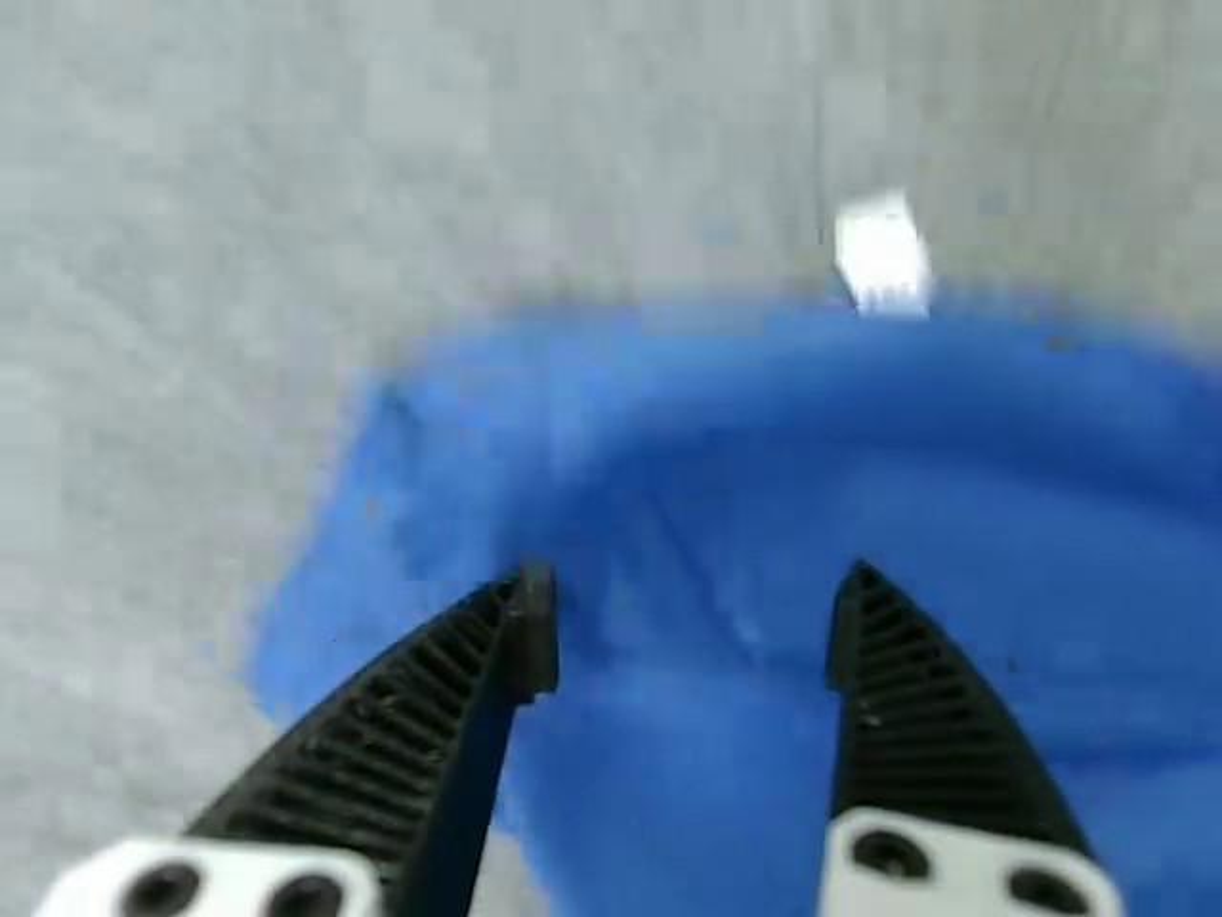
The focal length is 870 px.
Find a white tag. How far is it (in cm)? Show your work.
Pixel: (881, 255)
Opposite edges: (841, 273), (924, 246)
Size in the image = sqrt((924 - 841)**2 + (273 - 246)**2) = 87 px
True size ~ 1.7 cm
Distance = focal length * true size / size in the image = 870 * 1.7 / 87 = 17.0 cm
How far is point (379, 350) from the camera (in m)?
0.164
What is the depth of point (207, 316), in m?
0.162
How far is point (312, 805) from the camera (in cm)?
8.3
